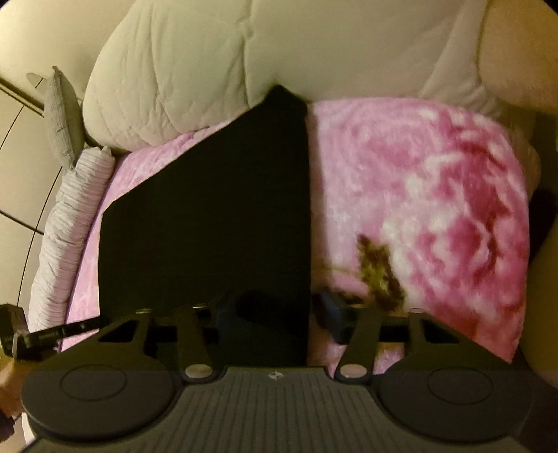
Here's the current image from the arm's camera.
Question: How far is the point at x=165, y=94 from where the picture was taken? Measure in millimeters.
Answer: 321 mm or so.

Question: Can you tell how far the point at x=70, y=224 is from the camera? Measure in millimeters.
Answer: Looks like 672 mm.

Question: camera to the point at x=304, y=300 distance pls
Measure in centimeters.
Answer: Estimated at 15.4 cm.

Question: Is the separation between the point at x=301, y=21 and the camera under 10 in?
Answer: Yes

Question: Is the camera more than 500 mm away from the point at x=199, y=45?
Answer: No

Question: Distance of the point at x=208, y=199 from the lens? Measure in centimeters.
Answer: It's about 22.6 cm away.

